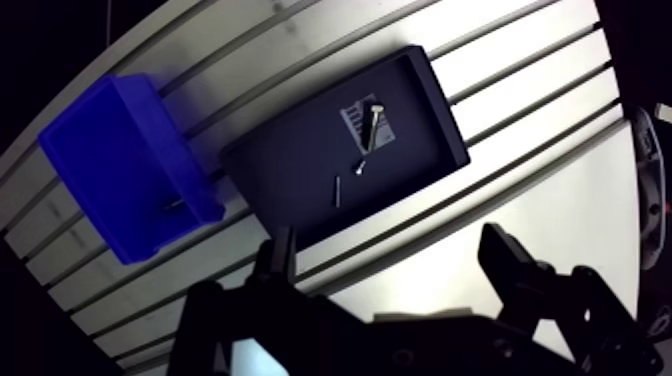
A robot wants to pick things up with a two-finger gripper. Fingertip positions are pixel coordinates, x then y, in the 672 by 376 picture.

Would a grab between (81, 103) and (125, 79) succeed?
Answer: No

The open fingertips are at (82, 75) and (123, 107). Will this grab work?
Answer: No

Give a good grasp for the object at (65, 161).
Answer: [[85, 75], [105, 120]]

